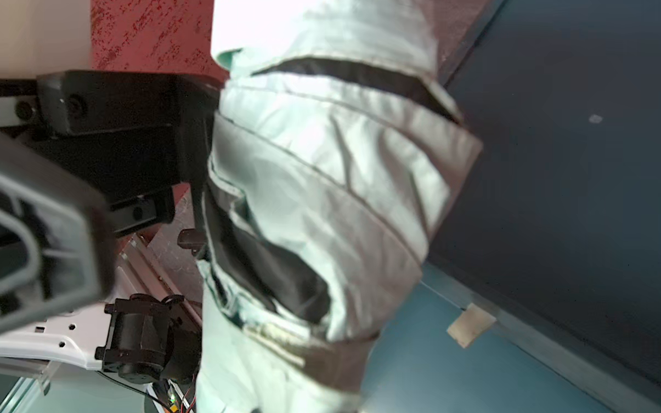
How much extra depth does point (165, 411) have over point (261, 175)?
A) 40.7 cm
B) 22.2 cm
A
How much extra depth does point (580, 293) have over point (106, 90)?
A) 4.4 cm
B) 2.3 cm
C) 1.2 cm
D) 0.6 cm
A
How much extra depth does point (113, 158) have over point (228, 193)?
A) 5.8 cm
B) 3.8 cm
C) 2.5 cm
A
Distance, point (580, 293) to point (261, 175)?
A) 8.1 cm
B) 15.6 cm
B
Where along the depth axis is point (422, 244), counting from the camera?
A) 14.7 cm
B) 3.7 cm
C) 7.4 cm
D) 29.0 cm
C
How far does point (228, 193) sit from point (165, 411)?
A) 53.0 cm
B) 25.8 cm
A
